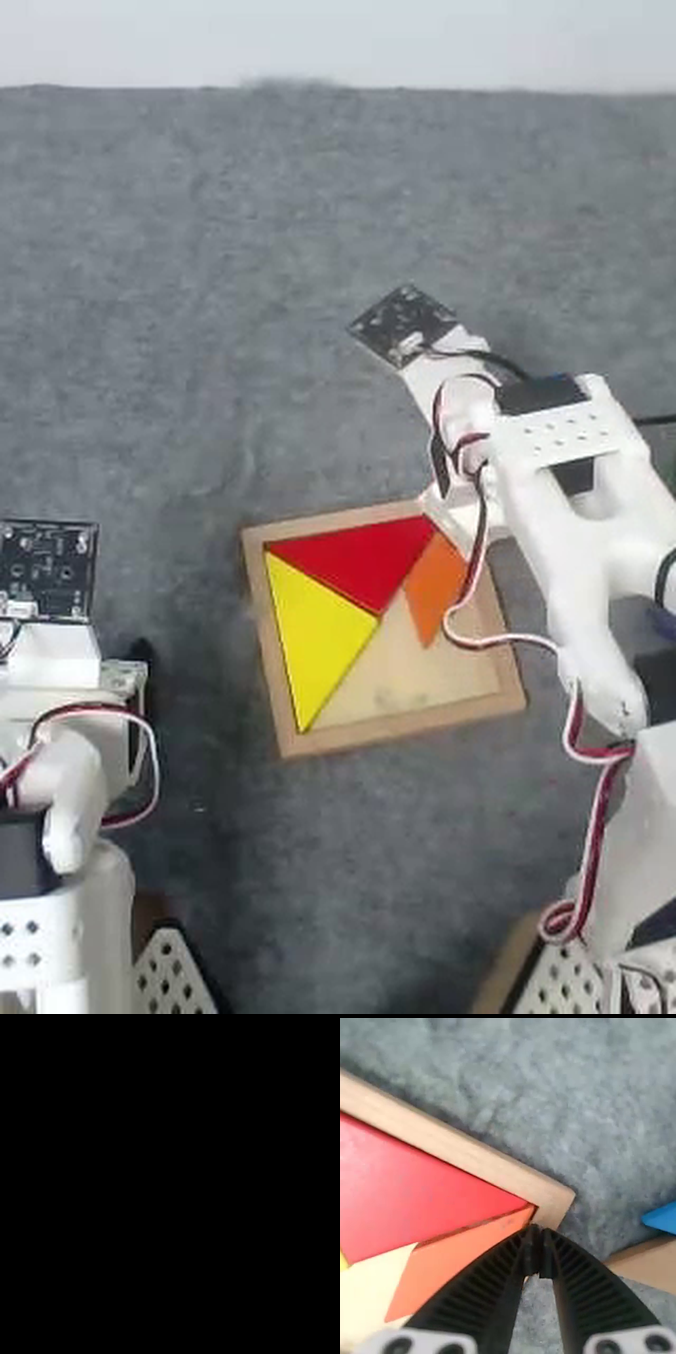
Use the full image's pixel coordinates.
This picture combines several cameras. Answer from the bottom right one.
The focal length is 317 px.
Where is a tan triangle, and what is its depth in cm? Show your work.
Pixel: (657, 1263)
Edges: (651, 1287), (669, 1237)
Size in the image = sqrt((669 - 651)**2 + (1287 - 1237)**2) = 53 px
Physical size ~ 2.3 cm
Depth = focal length * physical size / size in the image = 317 * 2.3 / 53 = 13.8 cm
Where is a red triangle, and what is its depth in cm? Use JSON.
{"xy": [402, 1193], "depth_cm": 11.4}
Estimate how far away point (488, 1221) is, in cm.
12.2
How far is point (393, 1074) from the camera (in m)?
0.110
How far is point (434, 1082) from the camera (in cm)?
11.2
